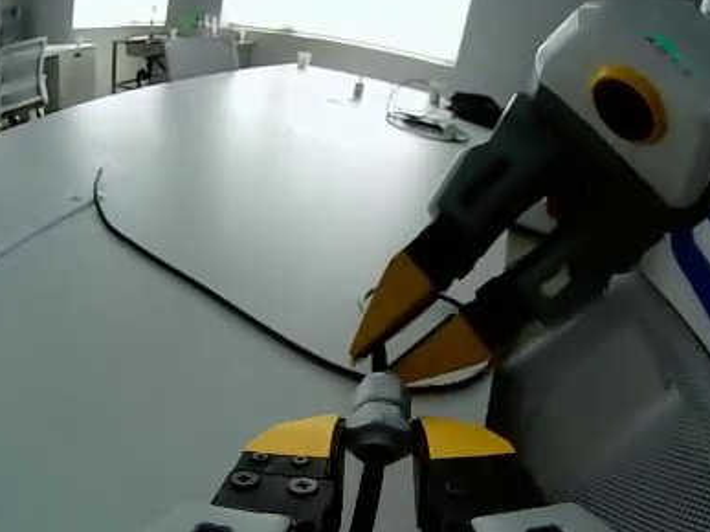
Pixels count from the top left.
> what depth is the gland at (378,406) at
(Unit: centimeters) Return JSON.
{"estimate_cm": 11.4}
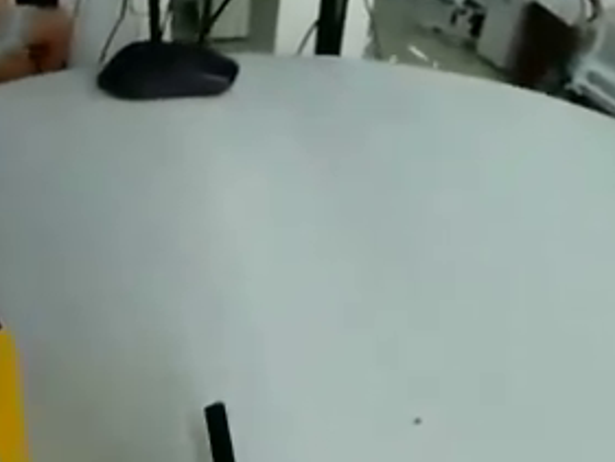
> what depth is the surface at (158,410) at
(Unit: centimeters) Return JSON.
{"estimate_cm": 13.9}
